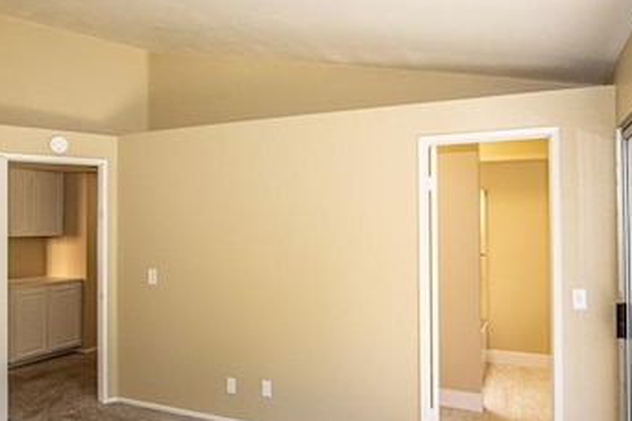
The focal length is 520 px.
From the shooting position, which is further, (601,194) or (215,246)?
(215,246)

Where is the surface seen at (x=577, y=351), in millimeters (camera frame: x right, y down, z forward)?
(1520, 855, 3387)

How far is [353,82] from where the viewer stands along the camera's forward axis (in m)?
4.65

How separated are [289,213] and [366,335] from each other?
1.05m

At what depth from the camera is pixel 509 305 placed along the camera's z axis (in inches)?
257

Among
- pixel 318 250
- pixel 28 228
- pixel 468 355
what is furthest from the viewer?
pixel 28 228

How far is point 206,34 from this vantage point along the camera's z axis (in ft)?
13.7

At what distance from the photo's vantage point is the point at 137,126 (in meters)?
5.21

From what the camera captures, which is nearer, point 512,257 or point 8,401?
point 8,401

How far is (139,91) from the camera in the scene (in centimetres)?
523

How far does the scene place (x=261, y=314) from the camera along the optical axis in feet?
13.2

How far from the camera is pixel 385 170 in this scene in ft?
12.3

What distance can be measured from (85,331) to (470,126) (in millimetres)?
5195

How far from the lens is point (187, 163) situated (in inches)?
169

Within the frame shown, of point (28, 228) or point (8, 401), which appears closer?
point (8, 401)

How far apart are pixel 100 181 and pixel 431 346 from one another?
3.02 metres

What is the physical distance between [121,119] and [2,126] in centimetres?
132

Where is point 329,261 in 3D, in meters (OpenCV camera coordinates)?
(0.08, 0.38, 3.85)

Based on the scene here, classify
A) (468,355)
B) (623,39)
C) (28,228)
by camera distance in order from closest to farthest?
1. (623,39)
2. (468,355)
3. (28,228)

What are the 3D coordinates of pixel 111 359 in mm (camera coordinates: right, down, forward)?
(-1849, 1347, 4433)

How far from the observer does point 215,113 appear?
5062mm

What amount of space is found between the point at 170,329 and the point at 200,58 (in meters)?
2.64

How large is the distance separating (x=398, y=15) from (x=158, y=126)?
9.71 ft
